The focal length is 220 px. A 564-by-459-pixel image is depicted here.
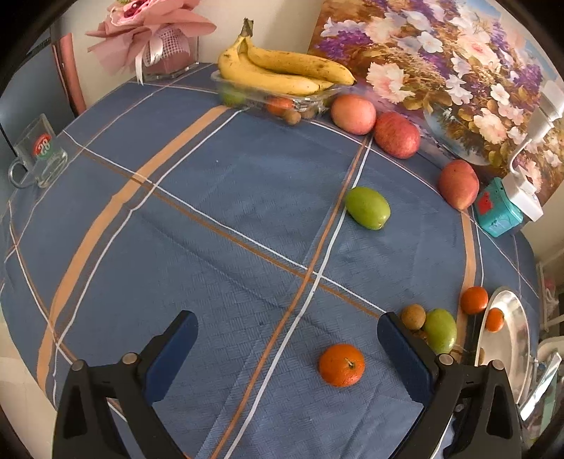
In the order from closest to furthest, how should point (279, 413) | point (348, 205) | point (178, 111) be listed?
point (279, 413), point (348, 205), point (178, 111)

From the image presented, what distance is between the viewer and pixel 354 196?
0.677ft

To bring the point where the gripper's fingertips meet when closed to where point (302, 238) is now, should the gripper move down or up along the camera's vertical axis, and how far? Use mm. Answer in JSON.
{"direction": "up", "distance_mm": 43}

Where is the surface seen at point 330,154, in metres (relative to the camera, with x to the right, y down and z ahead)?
(0.058, -0.121, 0.258)

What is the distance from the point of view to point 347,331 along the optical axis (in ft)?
0.56

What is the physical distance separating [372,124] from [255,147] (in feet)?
0.59

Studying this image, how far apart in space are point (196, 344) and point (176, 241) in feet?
0.30

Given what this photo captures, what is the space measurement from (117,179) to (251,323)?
0.23 m

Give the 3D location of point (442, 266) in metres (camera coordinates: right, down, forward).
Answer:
(0.193, 0.023, 0.214)

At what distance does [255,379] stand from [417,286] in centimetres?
18.4

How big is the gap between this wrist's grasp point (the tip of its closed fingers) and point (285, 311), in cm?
4.5

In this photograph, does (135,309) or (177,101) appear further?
(177,101)

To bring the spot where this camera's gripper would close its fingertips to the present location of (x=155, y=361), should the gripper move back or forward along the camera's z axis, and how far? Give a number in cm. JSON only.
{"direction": "back", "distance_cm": 7.0}

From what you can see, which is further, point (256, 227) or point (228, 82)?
point (228, 82)

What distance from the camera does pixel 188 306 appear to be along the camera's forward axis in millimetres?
160

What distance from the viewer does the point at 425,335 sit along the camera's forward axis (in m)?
0.16

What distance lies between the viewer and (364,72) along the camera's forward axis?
0.25 metres

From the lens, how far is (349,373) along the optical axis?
13.4 centimetres

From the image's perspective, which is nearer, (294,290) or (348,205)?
(294,290)

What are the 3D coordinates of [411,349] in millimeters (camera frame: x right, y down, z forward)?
(51, 41, 70)

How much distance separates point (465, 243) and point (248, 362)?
316 mm

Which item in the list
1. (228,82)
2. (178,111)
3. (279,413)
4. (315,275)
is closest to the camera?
(279,413)

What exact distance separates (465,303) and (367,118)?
28.5 centimetres

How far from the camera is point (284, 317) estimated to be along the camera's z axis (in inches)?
6.69

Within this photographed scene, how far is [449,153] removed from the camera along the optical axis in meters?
0.28

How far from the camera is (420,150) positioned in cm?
30.8

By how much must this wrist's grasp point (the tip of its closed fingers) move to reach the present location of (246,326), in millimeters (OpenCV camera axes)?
(-30, 28, 32)
